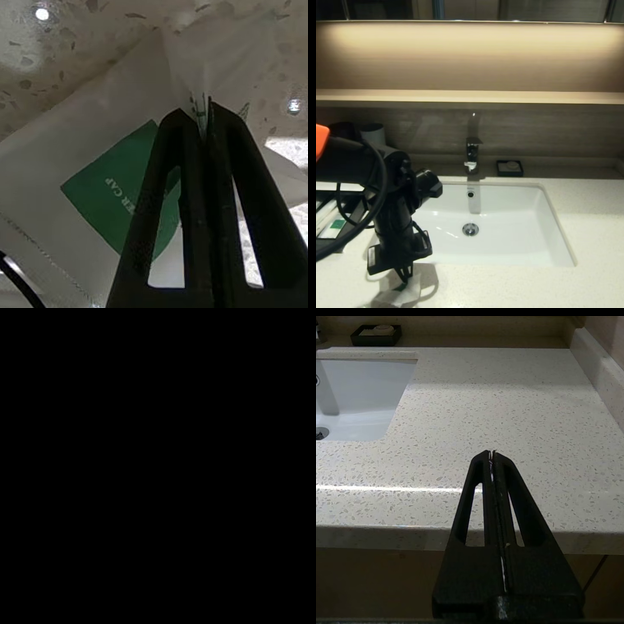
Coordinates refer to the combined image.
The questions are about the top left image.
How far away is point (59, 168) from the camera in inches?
5.60

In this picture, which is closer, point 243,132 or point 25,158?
point 243,132

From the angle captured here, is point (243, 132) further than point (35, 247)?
No

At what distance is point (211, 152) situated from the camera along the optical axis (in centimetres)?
11.6

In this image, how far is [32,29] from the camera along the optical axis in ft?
0.419

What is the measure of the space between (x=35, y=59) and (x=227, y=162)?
0.056 m

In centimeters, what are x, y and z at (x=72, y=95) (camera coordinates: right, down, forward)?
(-2.1, -1.5, 13.9)

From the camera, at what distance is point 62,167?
0.142m

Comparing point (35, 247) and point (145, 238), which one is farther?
point (35, 247)

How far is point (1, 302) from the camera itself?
35.6cm

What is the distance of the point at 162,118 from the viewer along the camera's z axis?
0.418ft

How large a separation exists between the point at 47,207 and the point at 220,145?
0.054 meters

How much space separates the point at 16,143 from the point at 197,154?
0.052 m

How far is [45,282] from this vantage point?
14.9cm

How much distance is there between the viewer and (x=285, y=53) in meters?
0.130

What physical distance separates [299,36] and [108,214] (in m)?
0.067

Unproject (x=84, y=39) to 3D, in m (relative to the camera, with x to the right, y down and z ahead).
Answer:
(-0.017, -0.028, 0.129)
